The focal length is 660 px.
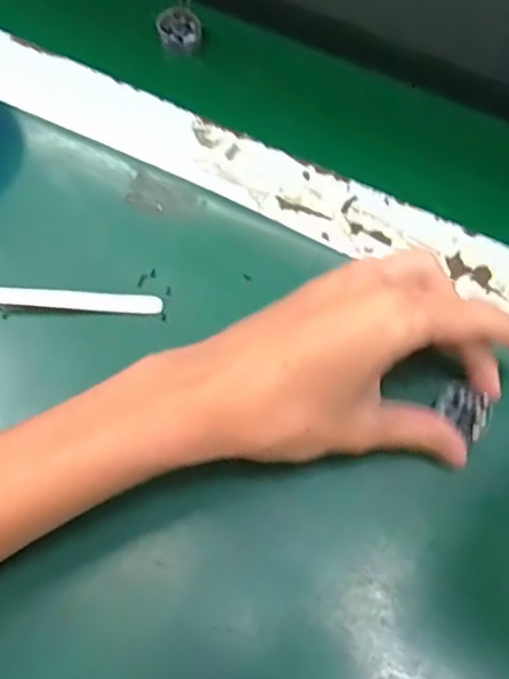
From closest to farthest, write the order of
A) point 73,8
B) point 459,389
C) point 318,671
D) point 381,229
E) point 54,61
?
point 318,671
point 459,389
point 381,229
point 54,61
point 73,8

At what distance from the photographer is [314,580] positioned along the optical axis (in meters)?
0.30

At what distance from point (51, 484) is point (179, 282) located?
0.14 m

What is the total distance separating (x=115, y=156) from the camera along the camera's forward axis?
39.0 cm

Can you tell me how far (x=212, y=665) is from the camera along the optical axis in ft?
0.92

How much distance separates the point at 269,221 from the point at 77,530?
18.8 centimetres

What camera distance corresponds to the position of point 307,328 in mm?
257

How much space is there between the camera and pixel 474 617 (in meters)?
0.29

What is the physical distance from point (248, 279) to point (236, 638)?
0.18m

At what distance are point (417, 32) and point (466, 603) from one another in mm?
1242

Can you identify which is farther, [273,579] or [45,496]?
[273,579]

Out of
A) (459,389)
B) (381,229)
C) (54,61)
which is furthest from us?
(54,61)

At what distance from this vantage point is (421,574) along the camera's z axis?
299 mm

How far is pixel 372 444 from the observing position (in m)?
0.28

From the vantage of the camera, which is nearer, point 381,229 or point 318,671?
point 318,671

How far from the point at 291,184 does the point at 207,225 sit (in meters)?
0.06

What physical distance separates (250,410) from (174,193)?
0.552ft

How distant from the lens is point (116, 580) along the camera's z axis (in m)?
0.30

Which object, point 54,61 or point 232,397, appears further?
point 54,61

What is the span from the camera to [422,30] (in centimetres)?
127.7

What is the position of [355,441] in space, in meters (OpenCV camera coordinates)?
(0.042, 0.042, 0.270)

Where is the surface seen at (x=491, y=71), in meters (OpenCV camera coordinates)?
(0.446, -0.500, 1.244)

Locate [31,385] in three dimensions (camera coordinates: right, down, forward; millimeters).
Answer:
(-113, 24, 345)
